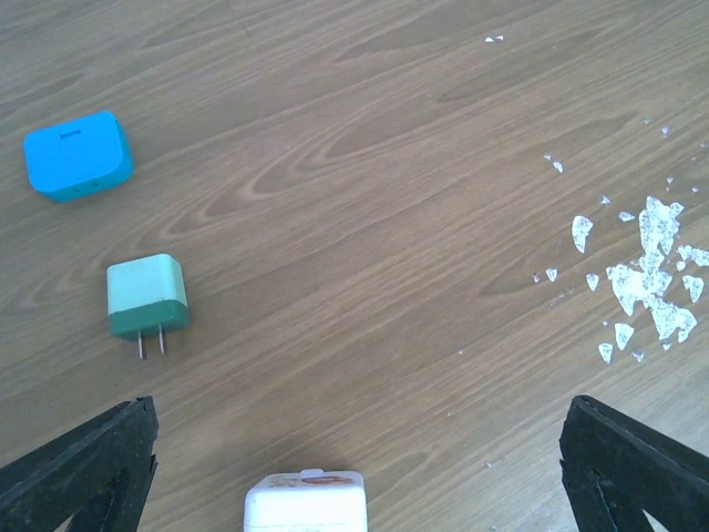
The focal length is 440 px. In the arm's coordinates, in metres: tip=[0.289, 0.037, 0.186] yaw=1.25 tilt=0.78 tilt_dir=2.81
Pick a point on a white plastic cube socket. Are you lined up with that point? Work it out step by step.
White plastic cube socket: at (311, 499)
Going straight down, the gripper lands at: (354, 424)
Error right in the image ≈ -0.020 m
Error up in the image ≈ -0.032 m
Image right, in the arm's axes = (cos(yaw), sin(yaw)) = (cos(1.25), sin(1.25)) = (0.315, 0.949)
Image up, in the arm's axes = (-sin(yaw), cos(yaw)) = (-0.949, 0.315)
Move = error right × image right + error up × image up = -0.020 × (0.315, 0.949) + (-0.032) × (-0.949, 0.315) = (0.024, -0.029) m
Goal = tip + move = (0.289, 0.037) + (0.024, -0.029) = (0.313, 0.008) m
Length of the move = √(0.024² + (-0.029)²) = 0.038 m
Lined up (within 0.02 m)? 0.038 ≥ 0.02, so no
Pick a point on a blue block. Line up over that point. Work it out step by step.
Blue block: at (78, 157)
Going straight down, the gripper lands at: (354, 424)
Error right in the image ≈ -0.189 m
Error up in the image ≈ 0.175 m
Image right, in the arm's axes = (cos(yaw), sin(yaw)) = (cos(1.25), sin(1.25)) = (0.315, 0.949)
Image up, in the arm's axes = (-sin(yaw), cos(yaw)) = (-0.949, 0.315)
Move = error right × image right + error up × image up = -0.189 × (0.315, 0.949) + 0.175 × (-0.949, 0.315) = (-0.226, -0.124) m
Goal = tip + move = (0.289, 0.037) + (-0.226, -0.124) = (0.063, -0.087) m
Length of the move = √((-0.226)² + (-0.124)²) = 0.258 m
Lined up already (within 0.02 m)? 0.258 ≥ 0.02, so no
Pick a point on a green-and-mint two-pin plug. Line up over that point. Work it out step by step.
Green-and-mint two-pin plug: at (146, 287)
Going straight down, the gripper lands at: (354, 424)
Error right in the image ≈ -0.124 m
Error up in the image ≈ 0.079 m
Image right, in the arm's axes = (cos(yaw), sin(yaw)) = (cos(1.25), sin(1.25)) = (0.315, 0.949)
Image up, in the arm's axes = (-sin(yaw), cos(yaw)) = (-0.949, 0.315)
Move = error right × image right + error up × image up = -0.124 × (0.315, 0.949) + 0.079 × (-0.949, 0.315) = (-0.114, -0.093) m
Goal = tip + move = (0.289, 0.037) + (-0.114, -0.093) = (0.175, -0.056) m
Length of the move = √((-0.114)² + (-0.093)²) = 0.147 m
Lined up already (within 0.02 m)? 0.147 ≥ 0.02, so no
